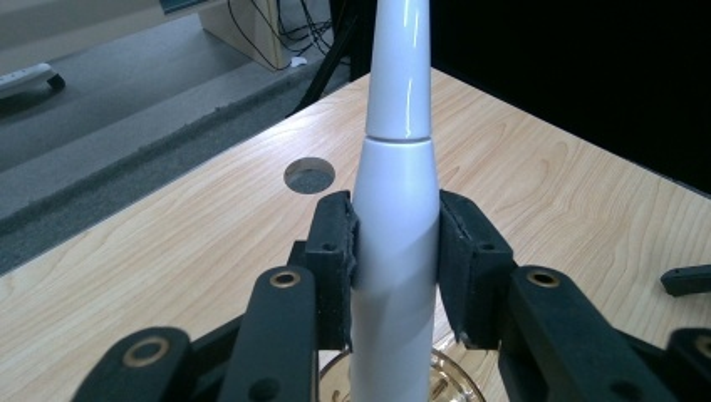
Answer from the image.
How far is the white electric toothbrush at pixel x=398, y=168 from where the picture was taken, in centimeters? about 9 cm
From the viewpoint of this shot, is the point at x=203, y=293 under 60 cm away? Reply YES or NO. YES
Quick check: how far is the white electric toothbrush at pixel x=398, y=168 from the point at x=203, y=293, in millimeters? about 238 mm
